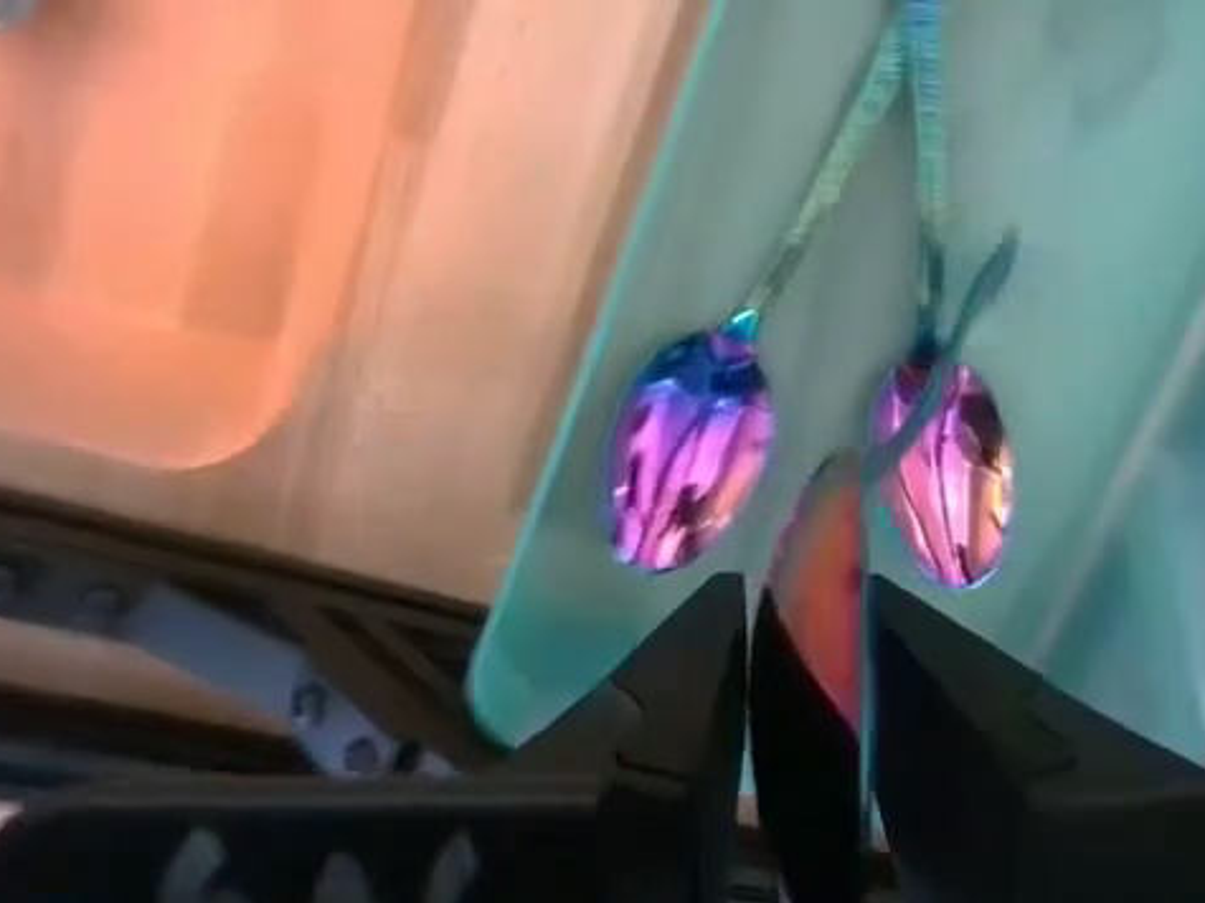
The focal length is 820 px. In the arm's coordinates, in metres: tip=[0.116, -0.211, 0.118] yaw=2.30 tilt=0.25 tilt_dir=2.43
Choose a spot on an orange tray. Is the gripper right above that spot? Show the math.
Orange tray: pixel (145, 135)
Going straight down, the gripper lands at: (671, 424)
Error right in the image ≈ -0.112 m
Error up in the image ≈ 0.065 m
Image right, in the arm's axes = (cos(yaw), sin(yaw)) = (cos(2.30), sin(2.30)) = (-0.666, 0.746)
Image up, in the arm's axes = (-sin(yaw), cos(yaw)) = (-0.746, -0.666)
Move = error right · image right + error up · image up = -0.112 · (-0.666, 0.746) + 0.065 · (-0.746, -0.666) = (0.026, -0.127) m
Target = tip + move = (0.116, -0.211) + (0.026, -0.127) = (0.142, -0.338) m
Distance to move = √(0.026² + (-0.127)²) = 0.130 m
Lined up (within 0.02 m)? 0.130 ≥ 0.02, so no
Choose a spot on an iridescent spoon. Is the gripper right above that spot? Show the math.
Iridescent spoon: pixel (693, 432)
Going straight down, the gripper lands at: (671, 424)
Error right in the image ≈ 0.004 m
Error up in the image ≈ -0.003 m
Image right, in the arm's axes = (cos(yaw), sin(yaw)) = (cos(2.30), sin(2.30)) = (-0.666, 0.746)
Image up, in the arm's axes = (-sin(yaw), cos(yaw)) = (-0.746, -0.666)
Move = error right · image right + error up · image up = 0.004 · (-0.666, 0.746) + (-0.003) · (-0.746, -0.666) = (0.000, 0.005) m
Target = tip + move = (0.116, -0.211) + (0.000, 0.005) = (0.116, -0.206) m
Distance to move = √(0.000² + 0.005²) = 0.005 m
Lined up (within 0.02 m)? 0.005 < 0.02, so yes
